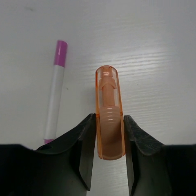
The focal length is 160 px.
width of the magenta cap located at (60, 53) in scene - 11 mm
the magenta cap located at (60, 53) span - 30 mm
dist the orange capsule located at (110, 107) to the magenta cap located at (60, 53) - 98 mm
farther from viewpoint the orange capsule located at (110, 107) vs the magenta cap located at (60, 53) - the magenta cap
